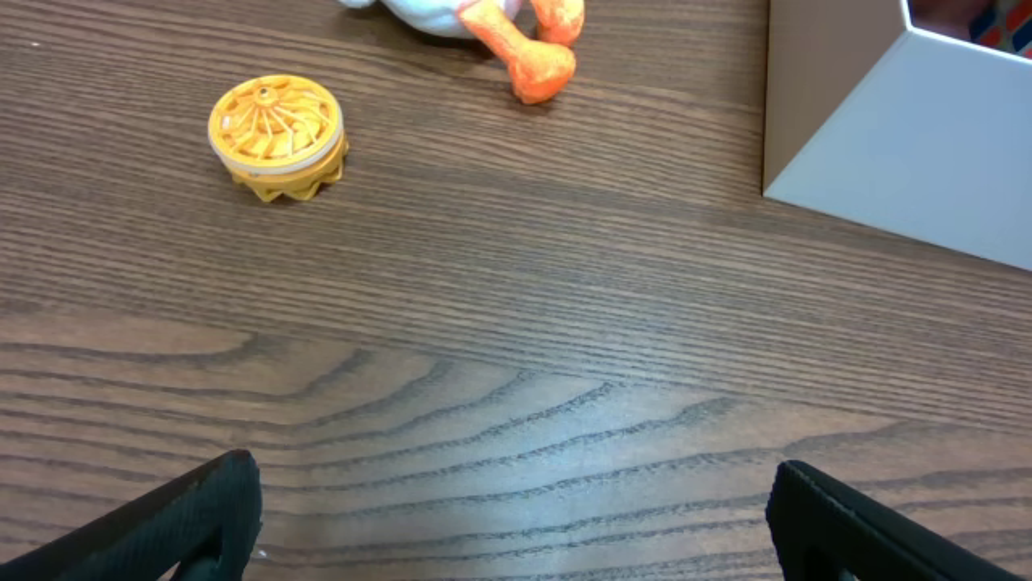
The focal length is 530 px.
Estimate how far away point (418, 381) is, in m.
0.192
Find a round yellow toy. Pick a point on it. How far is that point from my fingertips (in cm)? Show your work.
Where the fingertips would meet: at (513, 477), depth ≈ 9.5 cm
Round yellow toy: at (278, 137), depth ≈ 20.2 cm
Ahead = object depth - fingertip depth = 20.2 - 9.5 = 10.7 cm
Right of the fingertips ≈ -9.2 cm
Down from the fingertips ≈ -9.3 cm
Distance = √(ahead² + right² + down²) = √(10.7² + (-9.2)² + (-9.3)²) = 16.9 cm
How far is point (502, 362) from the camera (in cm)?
19.9
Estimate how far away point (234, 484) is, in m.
0.087
